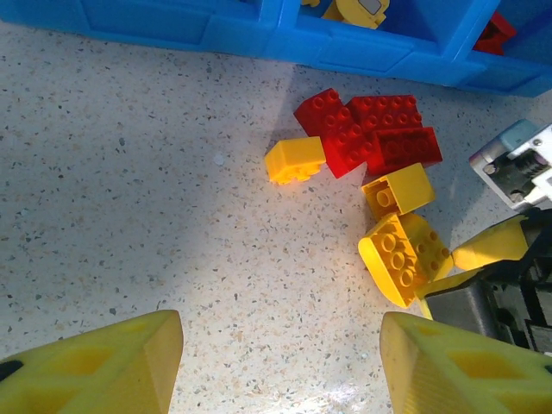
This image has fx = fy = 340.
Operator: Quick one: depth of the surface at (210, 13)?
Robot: 20.0 centimetres
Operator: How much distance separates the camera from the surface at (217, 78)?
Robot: 25.2 centimetres
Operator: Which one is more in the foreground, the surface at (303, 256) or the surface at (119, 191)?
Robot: The surface at (119, 191)
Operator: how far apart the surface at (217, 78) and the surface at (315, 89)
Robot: 8.2 centimetres
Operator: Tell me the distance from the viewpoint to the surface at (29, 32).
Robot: 21.2 centimetres
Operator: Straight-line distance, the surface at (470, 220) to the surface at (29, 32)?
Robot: 37.3 centimetres
